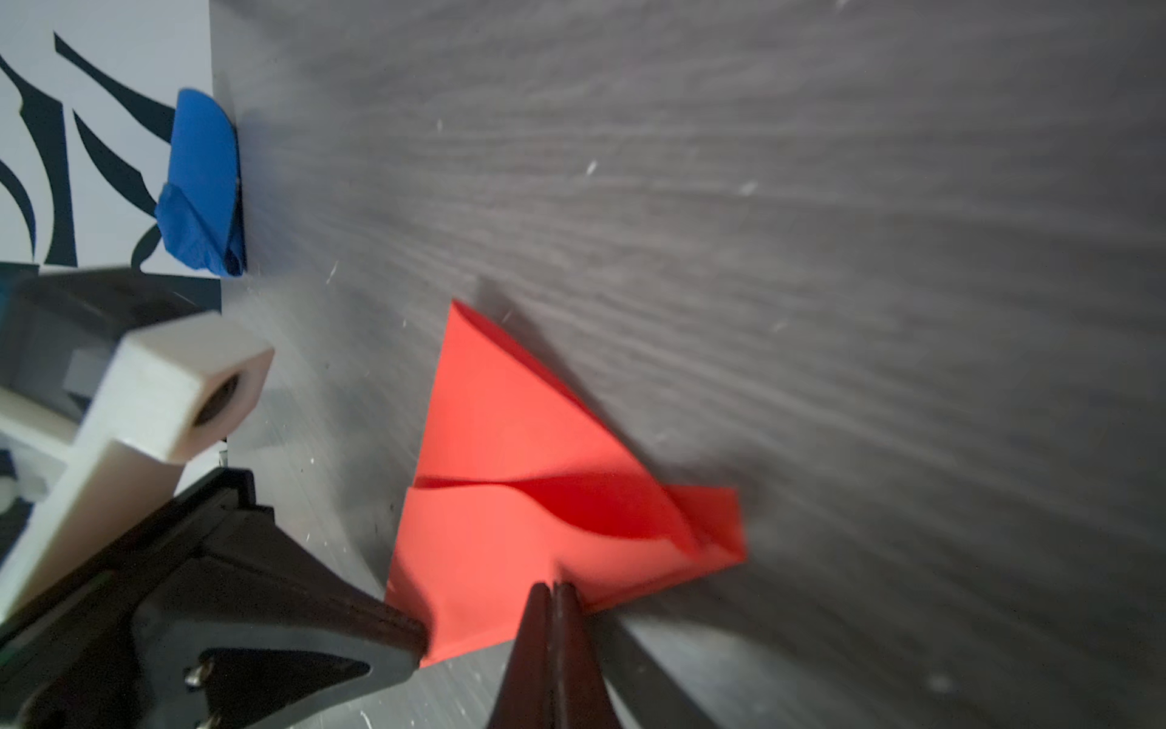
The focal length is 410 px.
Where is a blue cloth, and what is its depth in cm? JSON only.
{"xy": [200, 221], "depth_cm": 36.3}
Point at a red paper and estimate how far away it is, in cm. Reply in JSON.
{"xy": [532, 502], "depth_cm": 9.6}
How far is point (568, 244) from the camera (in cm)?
8.9
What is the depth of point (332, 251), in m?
0.20
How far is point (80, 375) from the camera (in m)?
0.10
